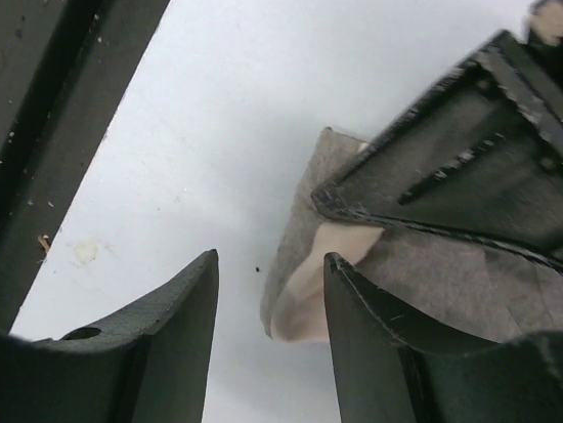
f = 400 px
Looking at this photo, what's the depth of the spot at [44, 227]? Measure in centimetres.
19.8 cm
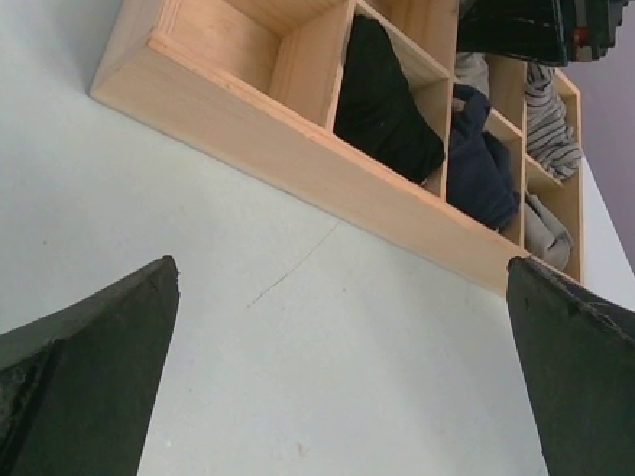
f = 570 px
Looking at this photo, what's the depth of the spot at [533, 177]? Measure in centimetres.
37.7 cm
